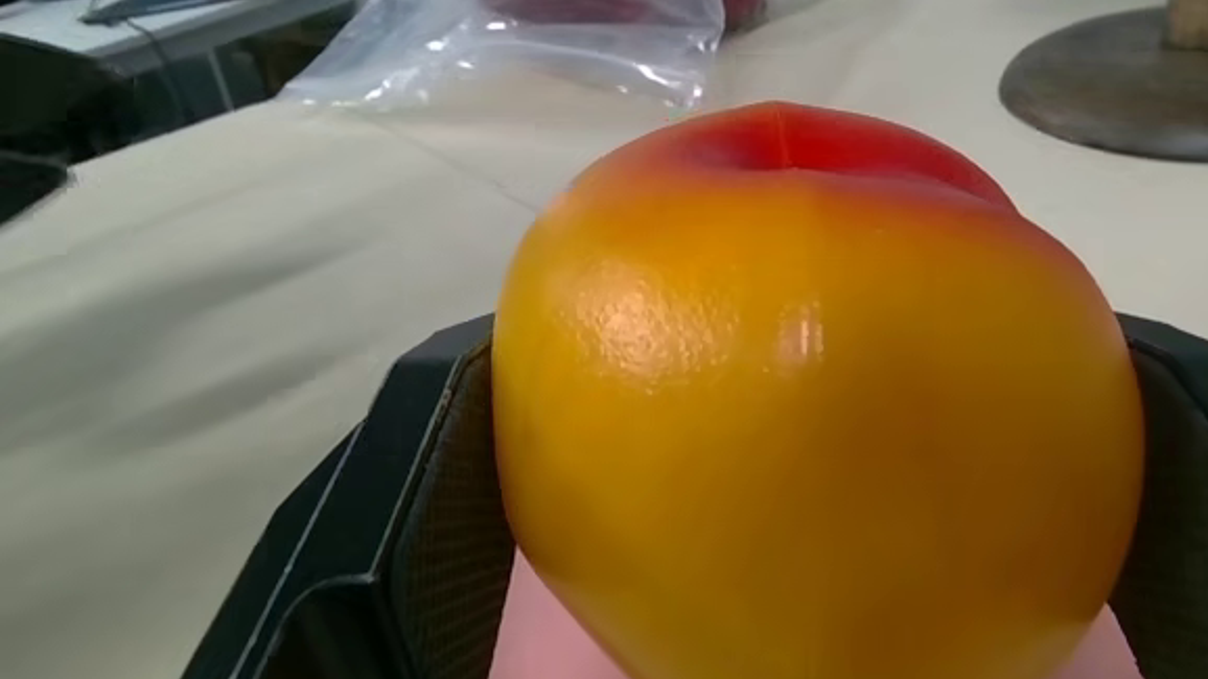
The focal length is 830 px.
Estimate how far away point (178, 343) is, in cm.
32.9
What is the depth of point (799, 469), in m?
0.062
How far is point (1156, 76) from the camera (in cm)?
35.2
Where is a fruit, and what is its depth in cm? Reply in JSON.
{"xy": [814, 454], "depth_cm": 6.1}
